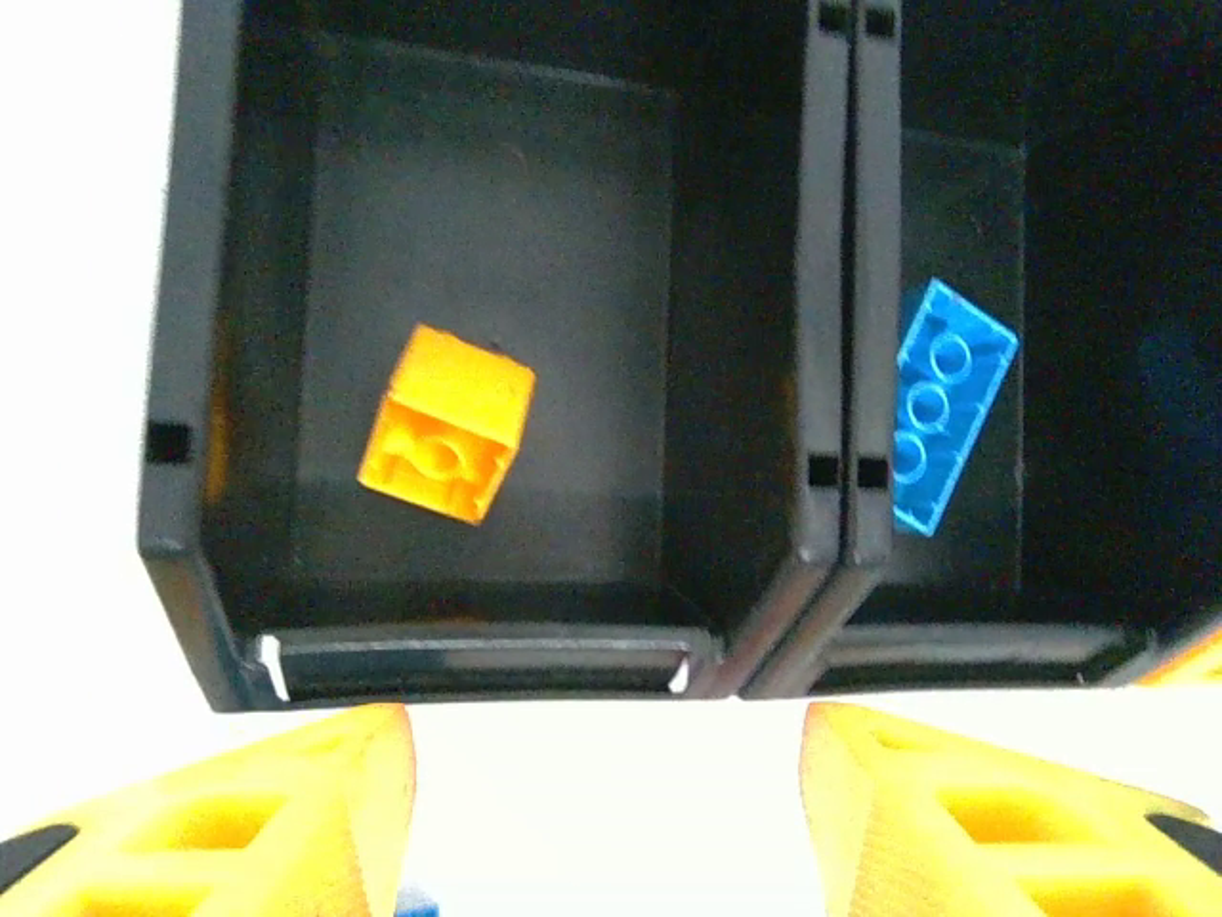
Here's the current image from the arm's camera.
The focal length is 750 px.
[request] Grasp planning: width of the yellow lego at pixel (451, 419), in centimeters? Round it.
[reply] Maybe 3 centimeters.
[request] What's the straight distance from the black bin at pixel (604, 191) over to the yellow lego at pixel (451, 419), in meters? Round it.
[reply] It's about 0.09 meters.
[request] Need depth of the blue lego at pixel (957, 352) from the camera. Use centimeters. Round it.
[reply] Looks like 21 centimeters.
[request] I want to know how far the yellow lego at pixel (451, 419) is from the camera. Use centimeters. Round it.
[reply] It's 17 centimeters away.
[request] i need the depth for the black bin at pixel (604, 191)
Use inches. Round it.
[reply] Estimated at 8 inches.
